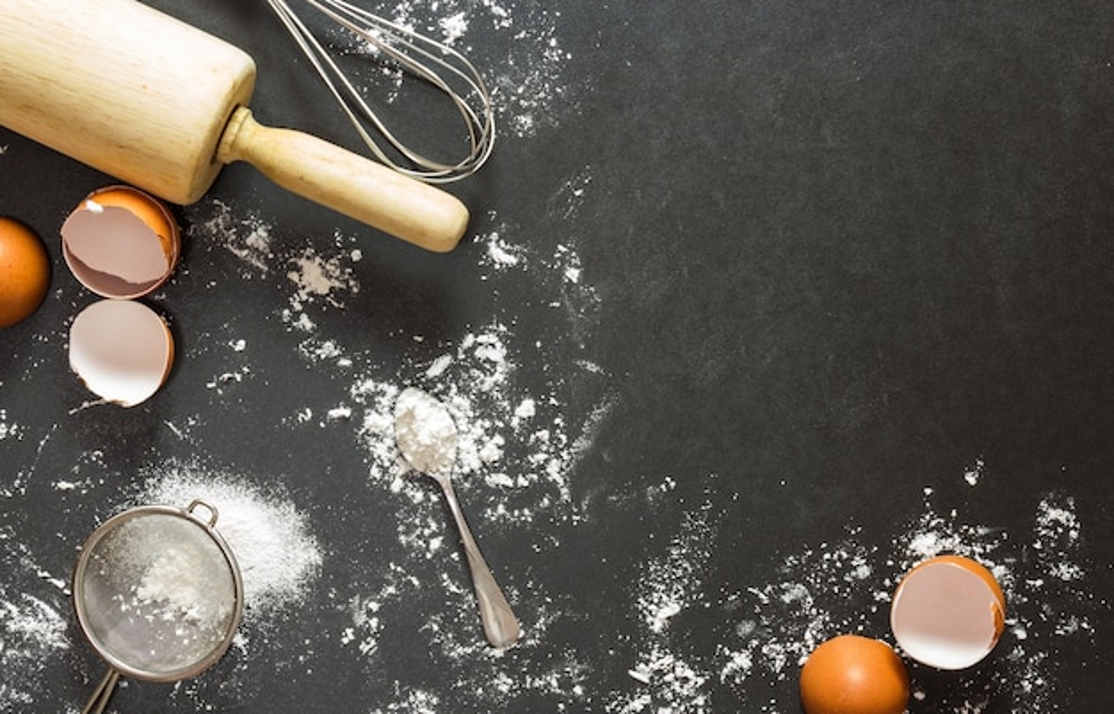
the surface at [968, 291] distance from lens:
70.0 centimeters
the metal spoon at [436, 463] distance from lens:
69.4 centimeters
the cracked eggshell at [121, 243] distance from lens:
67.9 centimeters
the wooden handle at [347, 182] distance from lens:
64.5 centimeters
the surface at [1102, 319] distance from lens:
70.1 centimeters
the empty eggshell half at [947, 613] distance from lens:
68.1 centimeters
